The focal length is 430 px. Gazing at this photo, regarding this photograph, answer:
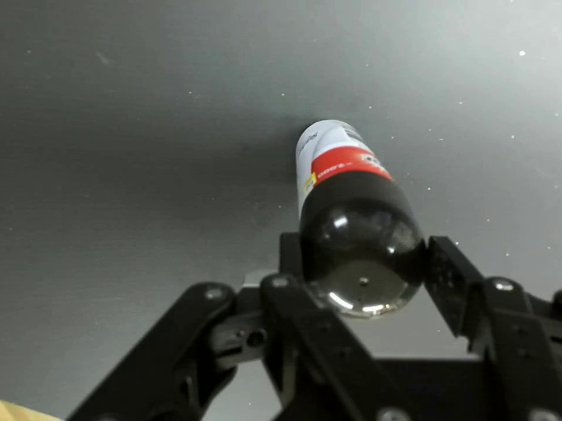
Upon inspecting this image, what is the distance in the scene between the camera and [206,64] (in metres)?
0.309

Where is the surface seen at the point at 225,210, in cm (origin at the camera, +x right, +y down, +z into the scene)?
(-4.5, 0.0, 35.2)

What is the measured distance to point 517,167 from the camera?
1.094 feet

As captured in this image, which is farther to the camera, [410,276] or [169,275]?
[169,275]

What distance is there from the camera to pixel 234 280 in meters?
0.377

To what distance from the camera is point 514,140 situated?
12.82 inches

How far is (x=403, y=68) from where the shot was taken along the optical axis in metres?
0.308

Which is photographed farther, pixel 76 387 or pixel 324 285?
pixel 76 387

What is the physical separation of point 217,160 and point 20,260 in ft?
0.643

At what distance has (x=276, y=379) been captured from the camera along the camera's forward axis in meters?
0.116

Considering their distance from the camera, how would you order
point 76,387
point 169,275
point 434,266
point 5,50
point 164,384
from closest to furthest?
point 164,384 → point 434,266 → point 5,50 → point 169,275 → point 76,387

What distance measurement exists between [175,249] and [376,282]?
0.241m

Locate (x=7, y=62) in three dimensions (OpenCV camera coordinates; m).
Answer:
(-0.195, -0.106, 0.311)

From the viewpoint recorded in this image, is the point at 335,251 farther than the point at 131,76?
No

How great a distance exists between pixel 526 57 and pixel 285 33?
0.565 feet

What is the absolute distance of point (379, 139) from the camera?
0.327 metres

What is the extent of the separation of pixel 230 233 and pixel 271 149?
0.080 meters

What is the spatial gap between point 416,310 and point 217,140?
0.755 feet

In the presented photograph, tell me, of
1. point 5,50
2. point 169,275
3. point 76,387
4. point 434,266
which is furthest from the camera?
point 76,387

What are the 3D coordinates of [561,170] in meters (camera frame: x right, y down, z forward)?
(0.220, -0.031, 0.334)

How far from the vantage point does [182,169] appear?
1.112 feet

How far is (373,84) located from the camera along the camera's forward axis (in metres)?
0.312

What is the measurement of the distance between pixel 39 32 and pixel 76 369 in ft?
0.993
